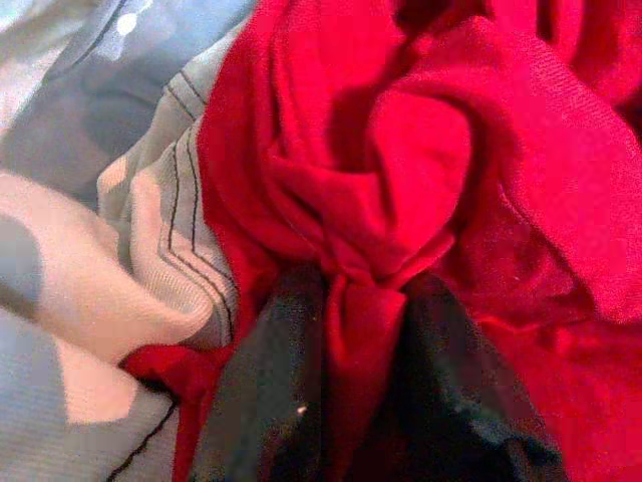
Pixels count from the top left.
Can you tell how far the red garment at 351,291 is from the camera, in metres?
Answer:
Close to 0.077 m.
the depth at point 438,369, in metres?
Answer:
I'd estimate 0.062 m.
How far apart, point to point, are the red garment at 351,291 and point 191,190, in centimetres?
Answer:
It comes to 5.3 cm.
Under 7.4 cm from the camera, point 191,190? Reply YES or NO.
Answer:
NO
